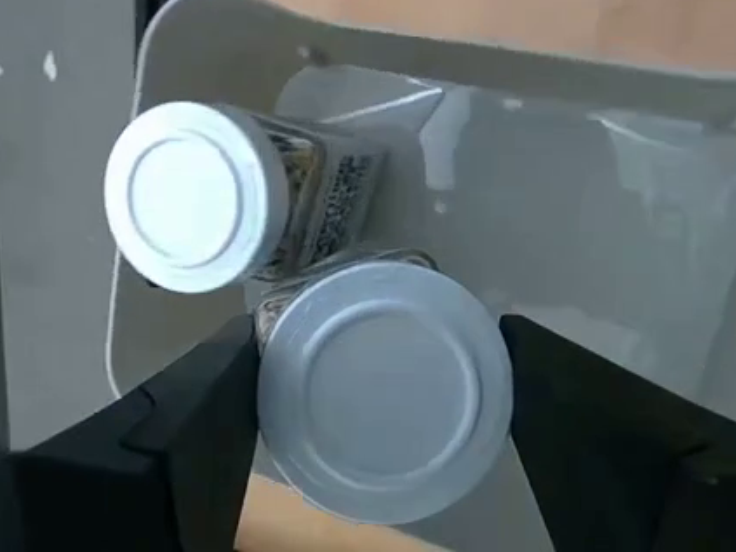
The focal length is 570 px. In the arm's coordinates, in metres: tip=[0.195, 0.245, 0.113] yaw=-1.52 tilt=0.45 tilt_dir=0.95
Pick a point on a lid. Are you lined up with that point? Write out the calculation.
Lid: at (387, 368)
Going straight down, the gripper lands at: (387, 342)
Error right in the image ≈ 0.005 m
Error up in the image ≈ 0.001 m
Image right, in the arm's axes = (cos(yaw), sin(yaw)) = (cos(-1.52), sin(-1.52)) = (0.051, -0.999)
Image up, in the arm's axes = (-sin(yaw), cos(yaw)) = (0.999, 0.051)
Move = error right * image right + error up * image up = 0.005 * (0.051, -0.999) + 0.001 * (0.999, 0.051) = (0.001, -0.005) m
Target = tip + move = (0.195, 0.245) + (0.001, -0.005) = (0.196, 0.240) m
Length of the move = sqrt(0.001^2 + (-0.005)^2) = 0.005 m
Lined up (within 0.02 m)? 0.005 < 0.02, so yes
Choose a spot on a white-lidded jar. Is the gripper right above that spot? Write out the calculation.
White-lidded jar: at (239, 187)
Going straight down, the gripper lands at: (387, 342)
Error right in the image ≈ -0.033 m
Error up in the image ≈ 0.031 m
Image right, in the arm's axes = (cos(yaw), sin(yaw)) = (cos(-1.52), sin(-1.52)) = (0.051, -0.999)
Image up, in the arm's axes = (-sin(yaw), cos(yaw)) = (0.999, 0.051)
Move = error right * image right + error up * image up = -0.033 * (0.051, -0.999) + 0.031 * (0.999, 0.051) = (0.029, 0.035) m
Target = tip + move = (0.195, 0.245) + (0.029, 0.035) = (0.224, 0.280) m
Length of the move = sqrt(0.029^2 + 0.035^2) = 0.045 m
Lined up (within 0.02 m)? 0.045 >= 0.02, so no
